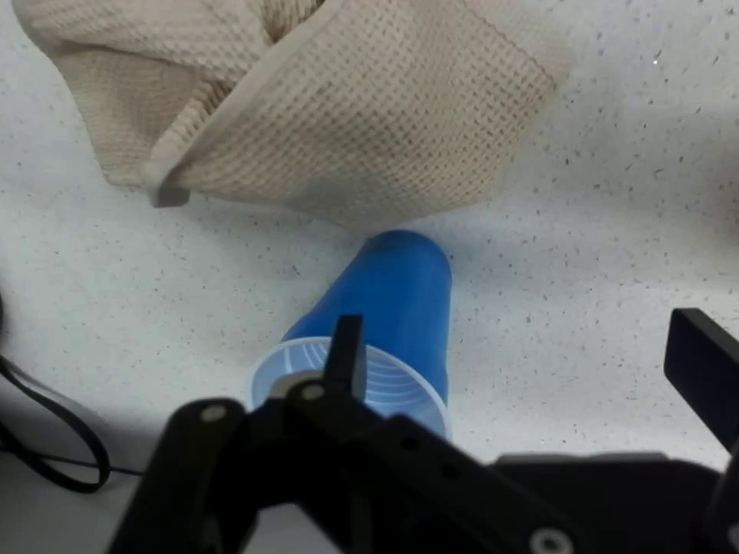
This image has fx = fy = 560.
Which lies at the greater depth: pixel (466, 109) or the beige cloth at (344, 116)?
pixel (466, 109)
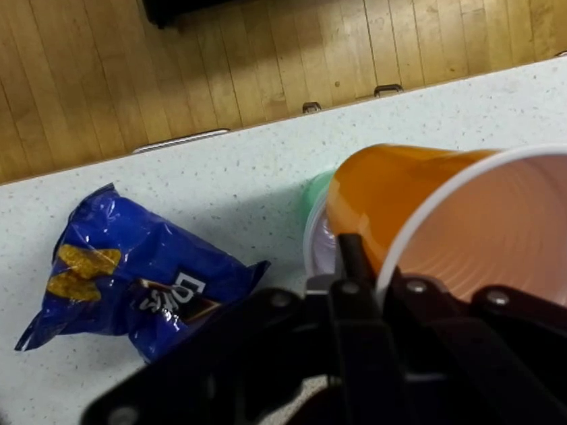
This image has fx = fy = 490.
Which lies at the greater depth: the orange cup at (393, 180) or pixel (176, 129)?
pixel (176, 129)
